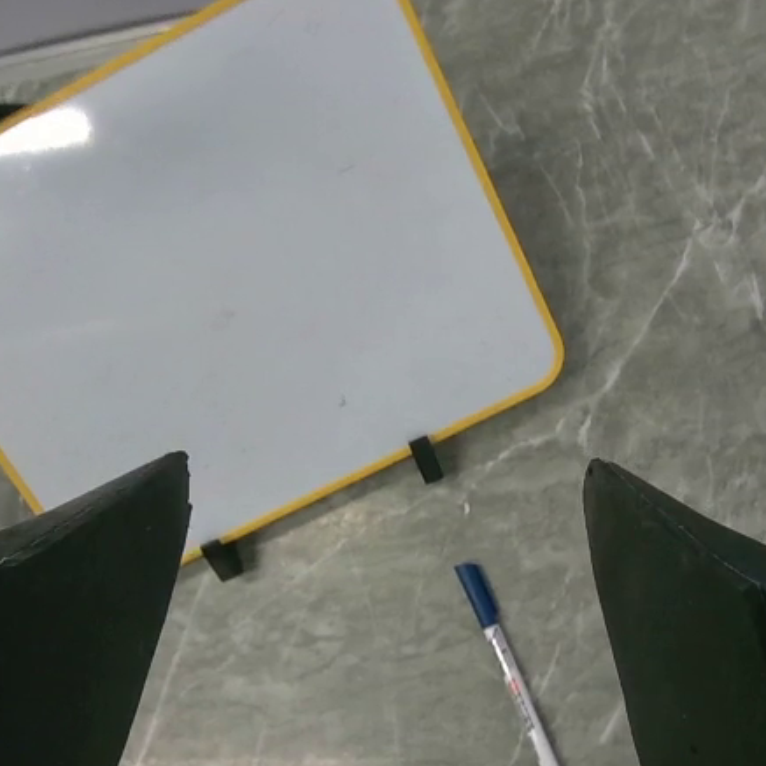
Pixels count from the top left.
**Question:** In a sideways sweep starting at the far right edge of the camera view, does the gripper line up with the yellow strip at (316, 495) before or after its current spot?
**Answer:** after

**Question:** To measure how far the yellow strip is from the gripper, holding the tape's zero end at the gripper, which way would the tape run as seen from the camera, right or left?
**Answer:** left

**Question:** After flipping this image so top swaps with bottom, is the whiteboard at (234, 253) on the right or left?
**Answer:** left

